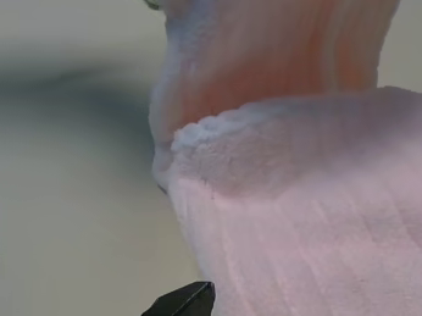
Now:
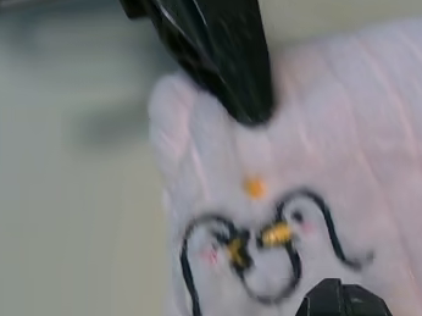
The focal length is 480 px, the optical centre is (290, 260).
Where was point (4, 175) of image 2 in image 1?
[19, 219]
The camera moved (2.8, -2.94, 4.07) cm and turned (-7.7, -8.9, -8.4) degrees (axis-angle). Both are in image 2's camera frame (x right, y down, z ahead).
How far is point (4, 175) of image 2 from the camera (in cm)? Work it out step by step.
Match in image 1: (19, 219)
Lens distortion: too large to triangulate
Depth by eye: about 17.9 cm
